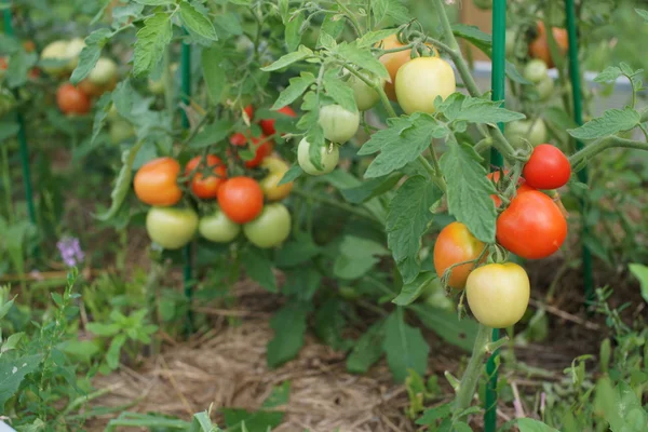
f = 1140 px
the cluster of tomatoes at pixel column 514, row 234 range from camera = 1038 mm
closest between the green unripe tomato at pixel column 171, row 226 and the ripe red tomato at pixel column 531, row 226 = the ripe red tomato
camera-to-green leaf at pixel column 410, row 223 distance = 1050 mm
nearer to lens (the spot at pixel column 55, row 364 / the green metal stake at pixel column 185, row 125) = the spot at pixel column 55, row 364
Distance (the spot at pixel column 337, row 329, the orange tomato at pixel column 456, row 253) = 543 mm
